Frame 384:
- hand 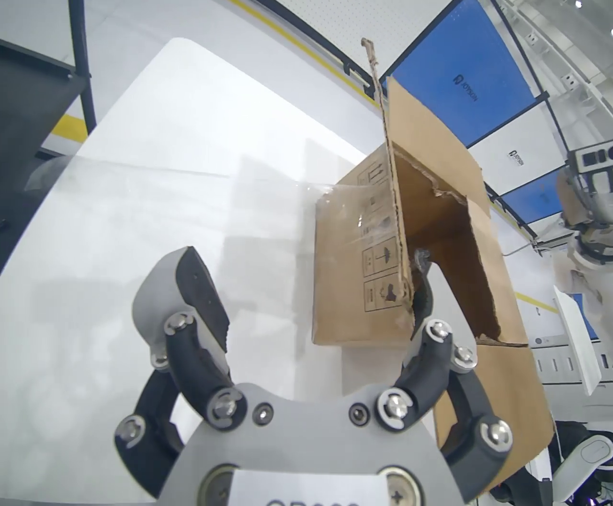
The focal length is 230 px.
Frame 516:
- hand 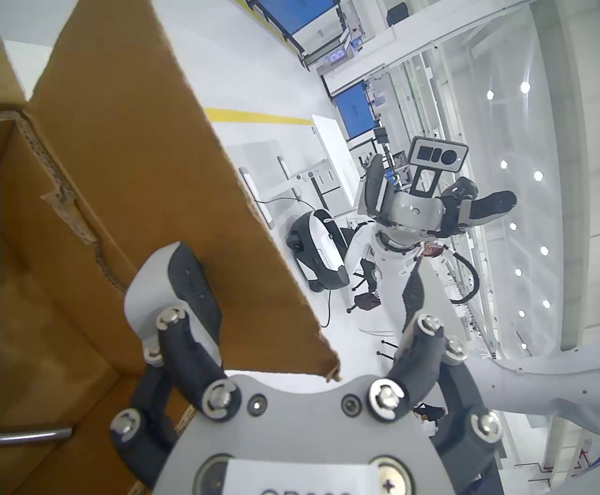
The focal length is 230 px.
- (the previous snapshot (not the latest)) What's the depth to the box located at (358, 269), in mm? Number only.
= 268
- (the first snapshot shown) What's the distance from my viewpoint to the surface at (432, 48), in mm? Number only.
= 1819
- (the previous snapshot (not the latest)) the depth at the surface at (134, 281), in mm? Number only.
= 227
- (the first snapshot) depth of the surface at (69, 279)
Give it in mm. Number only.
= 197
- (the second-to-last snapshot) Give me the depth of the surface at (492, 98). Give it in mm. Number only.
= 2154
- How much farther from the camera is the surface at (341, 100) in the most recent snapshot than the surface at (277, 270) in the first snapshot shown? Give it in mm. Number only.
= 5159
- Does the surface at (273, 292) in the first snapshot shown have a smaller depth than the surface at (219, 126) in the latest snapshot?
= Yes
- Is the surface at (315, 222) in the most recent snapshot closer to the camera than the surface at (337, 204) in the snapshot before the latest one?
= No
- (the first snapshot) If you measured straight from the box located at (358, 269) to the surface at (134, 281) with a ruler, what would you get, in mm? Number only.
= 240
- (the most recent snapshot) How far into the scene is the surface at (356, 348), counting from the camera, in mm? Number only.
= 2601
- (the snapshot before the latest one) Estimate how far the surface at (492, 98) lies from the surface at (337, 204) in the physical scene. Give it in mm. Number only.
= 2938
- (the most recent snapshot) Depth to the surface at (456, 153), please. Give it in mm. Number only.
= 273
